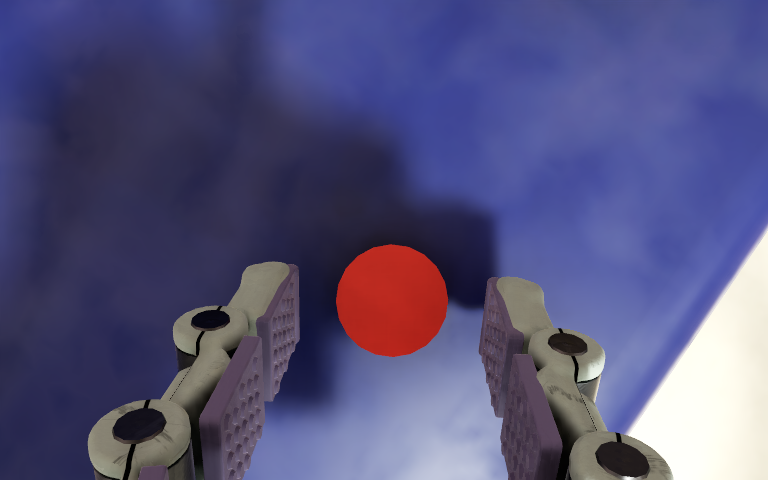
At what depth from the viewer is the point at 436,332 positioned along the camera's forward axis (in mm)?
152

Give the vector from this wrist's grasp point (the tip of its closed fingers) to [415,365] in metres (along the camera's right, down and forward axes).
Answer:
(0.009, 0.013, 0.039)

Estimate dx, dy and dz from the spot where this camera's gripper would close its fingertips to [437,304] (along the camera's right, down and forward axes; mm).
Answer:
(13, -8, 14)

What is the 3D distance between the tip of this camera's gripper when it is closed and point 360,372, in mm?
43

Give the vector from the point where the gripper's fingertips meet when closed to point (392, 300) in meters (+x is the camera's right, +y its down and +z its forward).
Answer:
(0.001, -0.009, 0.014)

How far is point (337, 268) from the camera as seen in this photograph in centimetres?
17.9

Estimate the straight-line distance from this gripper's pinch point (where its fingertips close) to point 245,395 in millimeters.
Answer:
40

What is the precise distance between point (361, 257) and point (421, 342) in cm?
2.7

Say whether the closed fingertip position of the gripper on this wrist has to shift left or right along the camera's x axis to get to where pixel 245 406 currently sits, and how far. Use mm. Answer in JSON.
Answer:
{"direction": "left", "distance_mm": 26}

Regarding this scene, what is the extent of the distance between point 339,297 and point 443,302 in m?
0.027

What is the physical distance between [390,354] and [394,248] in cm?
2.7

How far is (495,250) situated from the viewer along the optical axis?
17.8cm

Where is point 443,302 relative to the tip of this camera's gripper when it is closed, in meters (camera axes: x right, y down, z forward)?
(0.014, -0.008, 0.014)

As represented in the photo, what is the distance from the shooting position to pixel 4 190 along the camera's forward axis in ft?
0.602

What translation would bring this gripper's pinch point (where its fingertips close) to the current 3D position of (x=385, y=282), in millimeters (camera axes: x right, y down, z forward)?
(-1, -14, 15)

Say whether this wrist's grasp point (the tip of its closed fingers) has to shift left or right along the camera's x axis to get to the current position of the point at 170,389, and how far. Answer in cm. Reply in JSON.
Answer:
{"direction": "left", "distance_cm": 4.1}

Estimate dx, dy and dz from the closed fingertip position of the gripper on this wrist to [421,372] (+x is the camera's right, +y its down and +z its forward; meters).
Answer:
(0.010, 0.015, 0.039)

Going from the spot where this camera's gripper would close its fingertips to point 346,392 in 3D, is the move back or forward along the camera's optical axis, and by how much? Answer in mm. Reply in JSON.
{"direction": "forward", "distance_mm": 40}

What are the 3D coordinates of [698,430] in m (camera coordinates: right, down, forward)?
(0.415, 0.251, 0.777)

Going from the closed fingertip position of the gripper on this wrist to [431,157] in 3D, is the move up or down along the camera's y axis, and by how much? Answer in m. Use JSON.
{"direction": "up", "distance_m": 0.050}
